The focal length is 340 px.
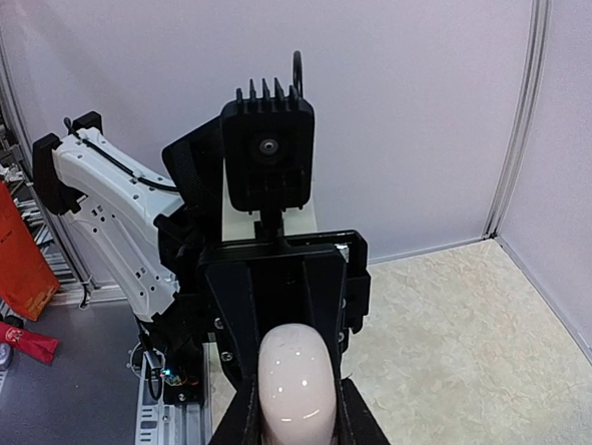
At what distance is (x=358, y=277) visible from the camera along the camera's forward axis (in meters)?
0.185

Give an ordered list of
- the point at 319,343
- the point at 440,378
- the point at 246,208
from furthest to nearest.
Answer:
the point at 440,378 > the point at 246,208 > the point at 319,343

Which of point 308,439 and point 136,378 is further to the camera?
point 136,378

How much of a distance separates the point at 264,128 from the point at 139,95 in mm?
476

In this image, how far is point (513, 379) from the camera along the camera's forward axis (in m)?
0.474

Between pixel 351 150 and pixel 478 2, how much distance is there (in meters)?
0.390

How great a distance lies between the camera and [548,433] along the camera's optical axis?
37.8 centimetres

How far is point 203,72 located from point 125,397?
56.0 cm

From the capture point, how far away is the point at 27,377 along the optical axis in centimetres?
48.9

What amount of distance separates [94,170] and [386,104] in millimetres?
489

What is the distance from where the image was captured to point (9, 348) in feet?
1.691

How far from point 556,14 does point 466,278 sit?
23.59 inches

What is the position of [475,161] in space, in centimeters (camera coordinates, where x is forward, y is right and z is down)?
(69.2, 40.5, -13.6)

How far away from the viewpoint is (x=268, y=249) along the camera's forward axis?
167 millimetres

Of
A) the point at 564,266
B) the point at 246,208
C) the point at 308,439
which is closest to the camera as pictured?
the point at 308,439

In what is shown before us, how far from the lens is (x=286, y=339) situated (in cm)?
9.1

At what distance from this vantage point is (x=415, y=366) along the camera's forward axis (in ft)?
1.728

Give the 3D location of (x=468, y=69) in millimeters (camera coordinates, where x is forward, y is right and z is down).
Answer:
(561, 336, -296)

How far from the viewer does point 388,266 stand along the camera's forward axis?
72.9cm

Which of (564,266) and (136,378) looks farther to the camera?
(564,266)

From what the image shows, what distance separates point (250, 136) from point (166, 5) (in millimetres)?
453

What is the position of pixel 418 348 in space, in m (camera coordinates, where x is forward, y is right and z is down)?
(0.555, 0.217, 0.224)
